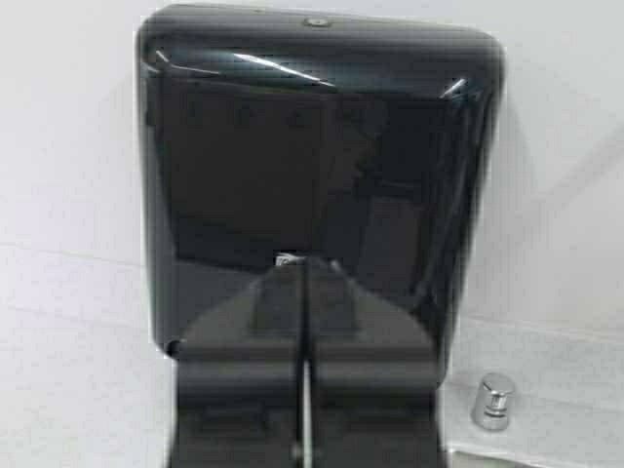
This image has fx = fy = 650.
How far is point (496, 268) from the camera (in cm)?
70.2
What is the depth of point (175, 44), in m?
0.507
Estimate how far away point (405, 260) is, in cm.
53.5
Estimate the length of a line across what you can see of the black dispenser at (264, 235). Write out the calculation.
True size ≈ 28.3 cm
Edge pixels: (145, 235), (471, 235)
Size in the image = 471 - 145 = 326 px
